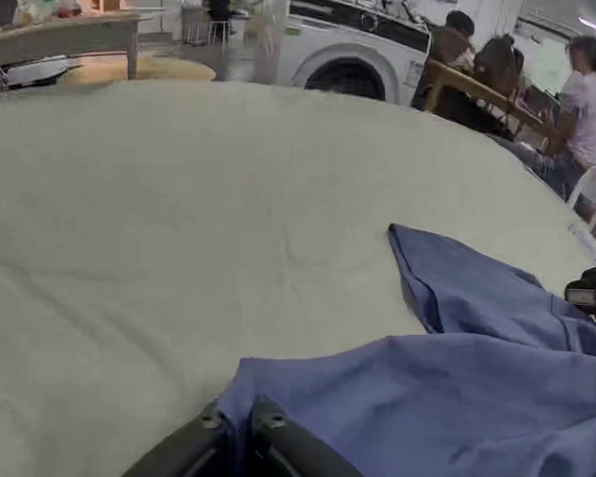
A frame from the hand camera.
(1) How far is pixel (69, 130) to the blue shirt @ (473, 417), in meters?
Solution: The distance of pixel (69, 130) from the blue shirt @ (473, 417) is about 0.569 meters.
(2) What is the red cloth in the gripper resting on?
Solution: The cloth is blue; it's on a beige surface.
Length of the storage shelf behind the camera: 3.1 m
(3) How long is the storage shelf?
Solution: 3.1 m
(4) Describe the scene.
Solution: A dark gripper holds a piece of blue cloth over a wide, pale beige surface. In the background, people sit around a wooden table near a white vehicle. Another wooden table stands at the upper left.
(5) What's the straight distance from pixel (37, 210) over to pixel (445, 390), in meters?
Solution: From pixel (37, 210) to pixel (445, 390) it is 0.373 meters.
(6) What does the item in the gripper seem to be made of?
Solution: It seems to be made of soft woven fabric.
